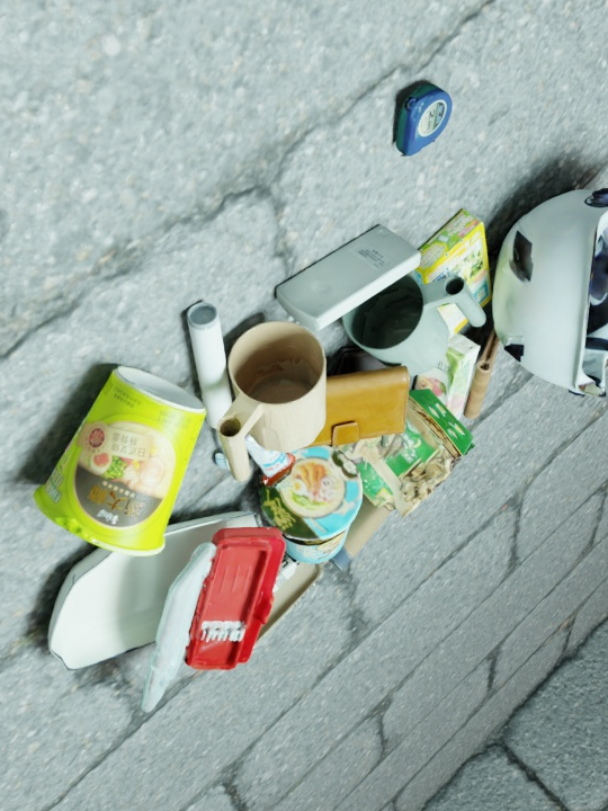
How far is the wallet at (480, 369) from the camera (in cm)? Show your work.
Edges: (495, 332), (469, 420)
Actual size ≈ 11.0 cm
Size in the image = √((495 − 469)² + (420 − 332)²) = 92 px
Focal length ≈ 1030 px
Depth = focal length × actual size ÷ size in the image = 1030 × 11.0 ÷ 92 = 123.2 cm
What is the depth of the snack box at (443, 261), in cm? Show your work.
Edges: (459, 210), (459, 333)
Actual size ≈ 13.1 cm
Size in the image = 333 − 210 = 123 px
Depth = focal length × actual size ÷ size in the image = 1030 × 13.1 ÷ 123 = 109.7 cm
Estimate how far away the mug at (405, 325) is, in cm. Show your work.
Edges: (363, 350), (463, 280)
Actual size ≈ 12.0 cm
Size in the image = √((463 − 363)² + (350 − 280)²) = 122 px
Depth = focal length × actual size ÷ size in the image = 1030 × 12.0 ÷ 122 = 101.3 cm
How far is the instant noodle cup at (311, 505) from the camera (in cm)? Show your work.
Edges: (311, 446), (311, 563)
Actual size ≈ 12.6 cm
Size in the image = 563 − 446 = 117 px
Depth = focal length × actual size ÷ size in the image = 1030 × 12.6 ÷ 117 = 110.9 cm
